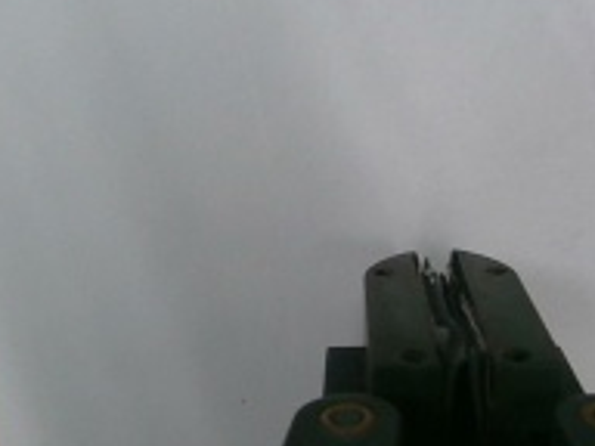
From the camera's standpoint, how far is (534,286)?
0.109 m

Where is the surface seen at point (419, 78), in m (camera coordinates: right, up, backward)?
(0.022, 0.025, -0.120)

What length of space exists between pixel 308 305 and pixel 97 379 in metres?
0.042

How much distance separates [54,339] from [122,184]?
32 millimetres

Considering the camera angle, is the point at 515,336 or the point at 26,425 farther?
the point at 26,425

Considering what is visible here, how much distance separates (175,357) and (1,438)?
0.037 m

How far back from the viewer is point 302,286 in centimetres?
11.9

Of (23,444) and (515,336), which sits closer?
(515,336)

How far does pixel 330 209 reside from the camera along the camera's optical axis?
0.120 m

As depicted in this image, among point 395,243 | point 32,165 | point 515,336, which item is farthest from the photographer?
point 32,165

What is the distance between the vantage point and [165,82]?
0.433 feet

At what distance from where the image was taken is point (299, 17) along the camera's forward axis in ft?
0.418

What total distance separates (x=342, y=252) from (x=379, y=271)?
24mm

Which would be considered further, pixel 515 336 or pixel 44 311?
pixel 44 311

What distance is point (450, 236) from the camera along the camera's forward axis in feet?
0.374

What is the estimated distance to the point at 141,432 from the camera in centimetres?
12.3

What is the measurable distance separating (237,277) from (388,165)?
34 millimetres

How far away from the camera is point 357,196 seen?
11.9 centimetres

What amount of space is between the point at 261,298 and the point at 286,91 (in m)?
0.038

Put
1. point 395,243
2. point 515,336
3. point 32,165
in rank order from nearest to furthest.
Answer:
point 515,336 → point 395,243 → point 32,165

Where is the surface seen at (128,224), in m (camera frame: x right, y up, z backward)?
(-0.031, -0.001, -0.129)

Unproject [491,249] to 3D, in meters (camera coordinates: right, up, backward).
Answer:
(0.033, -0.004, -0.112)

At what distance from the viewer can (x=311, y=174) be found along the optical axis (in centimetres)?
12.2
